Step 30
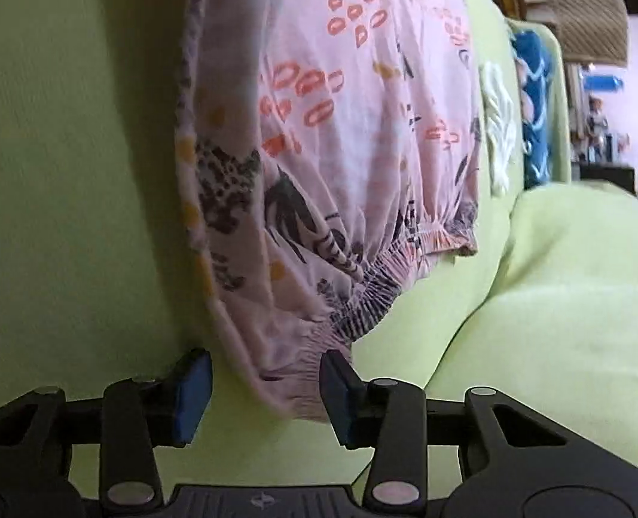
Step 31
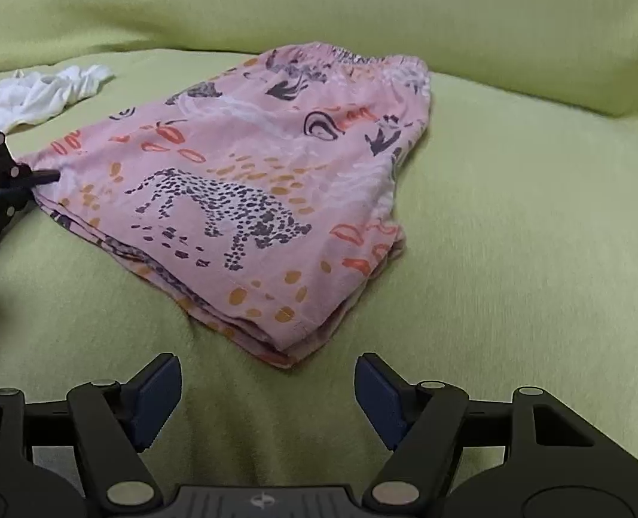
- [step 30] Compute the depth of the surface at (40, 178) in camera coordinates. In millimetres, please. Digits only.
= 121
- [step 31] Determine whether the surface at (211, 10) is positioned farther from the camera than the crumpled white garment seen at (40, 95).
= Yes
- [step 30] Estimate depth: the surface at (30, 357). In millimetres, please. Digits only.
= 121
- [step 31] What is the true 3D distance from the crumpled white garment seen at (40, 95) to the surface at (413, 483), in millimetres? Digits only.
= 564
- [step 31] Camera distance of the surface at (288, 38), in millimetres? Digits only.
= 612
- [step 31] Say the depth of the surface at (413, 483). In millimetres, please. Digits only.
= 61
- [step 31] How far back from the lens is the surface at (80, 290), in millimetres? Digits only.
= 217
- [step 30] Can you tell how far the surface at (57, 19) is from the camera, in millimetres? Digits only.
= 115
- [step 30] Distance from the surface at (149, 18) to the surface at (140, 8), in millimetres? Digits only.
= 6
